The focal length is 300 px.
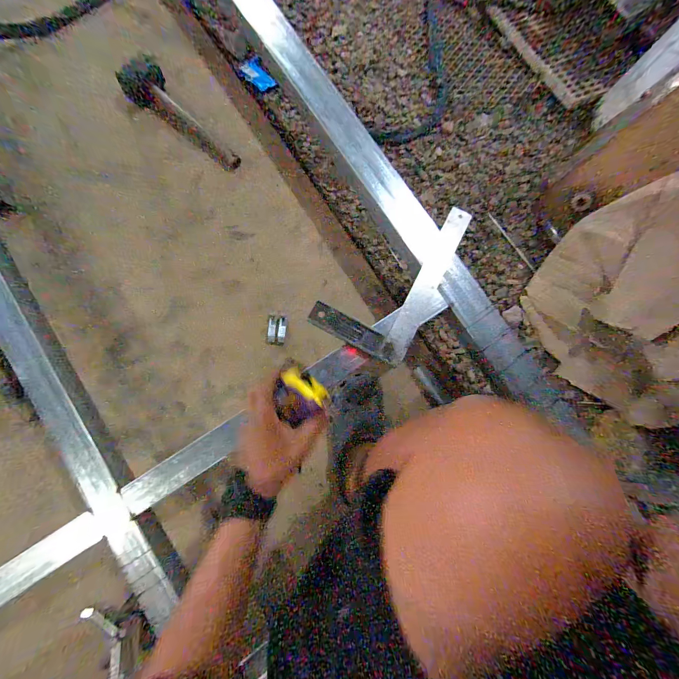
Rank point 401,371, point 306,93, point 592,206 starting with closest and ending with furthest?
1. point 401,371
2. point 306,93
3. point 592,206

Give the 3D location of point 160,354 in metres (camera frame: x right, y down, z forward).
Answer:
(-0.382, 0.031, 0.633)

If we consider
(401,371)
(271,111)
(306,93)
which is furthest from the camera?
(271,111)

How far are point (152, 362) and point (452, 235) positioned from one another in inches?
26.34

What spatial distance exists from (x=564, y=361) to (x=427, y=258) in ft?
1.582

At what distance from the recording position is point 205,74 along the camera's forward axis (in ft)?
2.492

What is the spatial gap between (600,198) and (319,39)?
0.858 m

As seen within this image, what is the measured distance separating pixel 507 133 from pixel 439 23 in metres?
0.408

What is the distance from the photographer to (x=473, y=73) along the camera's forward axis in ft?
2.796

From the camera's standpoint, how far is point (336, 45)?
2.781 ft

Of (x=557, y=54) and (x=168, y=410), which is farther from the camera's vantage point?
(x=557, y=54)

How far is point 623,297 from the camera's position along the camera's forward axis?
646 millimetres

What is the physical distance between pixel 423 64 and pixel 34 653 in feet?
5.075

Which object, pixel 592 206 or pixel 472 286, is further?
pixel 592 206

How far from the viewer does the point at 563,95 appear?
0.865 metres

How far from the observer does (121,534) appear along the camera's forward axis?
47.2 cm

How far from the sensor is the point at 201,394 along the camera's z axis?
64.2 centimetres

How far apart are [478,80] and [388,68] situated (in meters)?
0.261

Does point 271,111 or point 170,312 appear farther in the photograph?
point 271,111

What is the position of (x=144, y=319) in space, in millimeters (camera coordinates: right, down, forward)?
(-409, -43, 624)

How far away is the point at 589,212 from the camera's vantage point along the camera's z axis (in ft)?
2.284

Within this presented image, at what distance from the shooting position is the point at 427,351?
57.1cm

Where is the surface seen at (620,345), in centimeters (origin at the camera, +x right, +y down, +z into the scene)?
(62.9, 1.2, 66.4)
